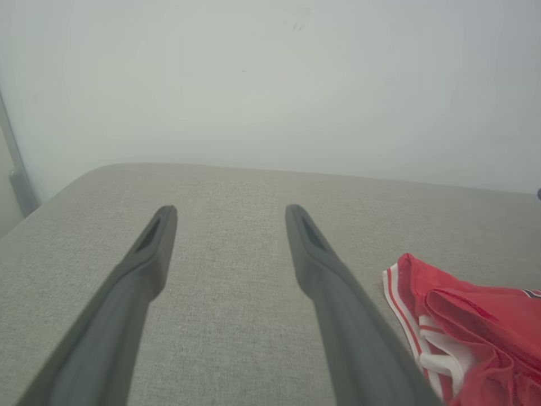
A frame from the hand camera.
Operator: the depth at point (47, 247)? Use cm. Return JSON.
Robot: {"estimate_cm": 30.2}
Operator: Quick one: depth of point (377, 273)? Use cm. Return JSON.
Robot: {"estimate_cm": 31.5}
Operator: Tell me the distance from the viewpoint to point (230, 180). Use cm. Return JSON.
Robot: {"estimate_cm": 48.0}
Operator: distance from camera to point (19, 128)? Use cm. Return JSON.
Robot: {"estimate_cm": 66.1}
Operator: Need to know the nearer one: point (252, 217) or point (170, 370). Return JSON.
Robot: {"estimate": "point (170, 370)"}
